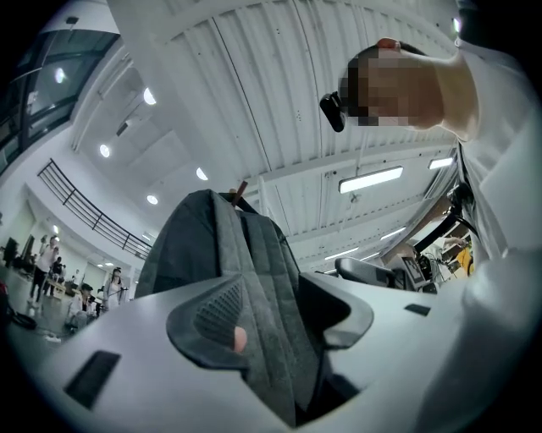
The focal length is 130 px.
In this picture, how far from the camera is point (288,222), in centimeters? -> About 275.5 cm
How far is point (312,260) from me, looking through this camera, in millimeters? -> About 4639 mm
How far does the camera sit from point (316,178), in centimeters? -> About 188.8 cm
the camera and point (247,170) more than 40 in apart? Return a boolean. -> True
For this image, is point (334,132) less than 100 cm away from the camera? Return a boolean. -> False
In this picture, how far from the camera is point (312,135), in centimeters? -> About 135.7 cm
